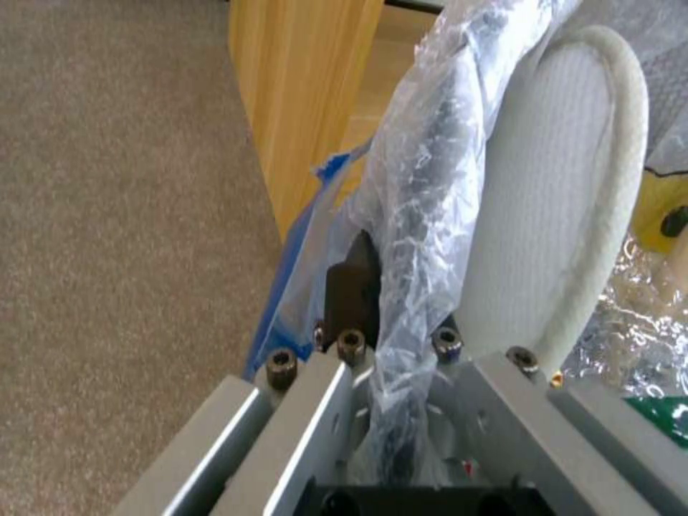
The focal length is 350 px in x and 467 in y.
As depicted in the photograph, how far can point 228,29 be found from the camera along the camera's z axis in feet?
2.154

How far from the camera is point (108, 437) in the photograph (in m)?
0.302

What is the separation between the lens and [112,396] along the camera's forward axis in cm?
31.7

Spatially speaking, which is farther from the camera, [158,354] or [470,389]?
[158,354]

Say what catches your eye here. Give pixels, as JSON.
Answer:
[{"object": "white slipper", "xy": [551, 201]}]

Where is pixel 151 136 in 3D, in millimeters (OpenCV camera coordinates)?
(-261, -128, 475)

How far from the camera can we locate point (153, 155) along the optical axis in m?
0.461

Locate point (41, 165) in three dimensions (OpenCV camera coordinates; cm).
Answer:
(-35.1, -8.4, 40.4)

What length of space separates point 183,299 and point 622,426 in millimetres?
387

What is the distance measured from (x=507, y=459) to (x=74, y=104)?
0.580m

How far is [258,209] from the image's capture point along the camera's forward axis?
47.2 centimetres

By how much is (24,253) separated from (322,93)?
0.327 metres

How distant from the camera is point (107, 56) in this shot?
518mm

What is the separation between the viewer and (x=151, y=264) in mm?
390

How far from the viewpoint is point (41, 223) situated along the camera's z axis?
37.1 centimetres

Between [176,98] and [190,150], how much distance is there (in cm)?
8.8

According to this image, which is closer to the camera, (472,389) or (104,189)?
(472,389)

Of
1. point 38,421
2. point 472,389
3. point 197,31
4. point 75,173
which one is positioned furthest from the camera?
point 197,31
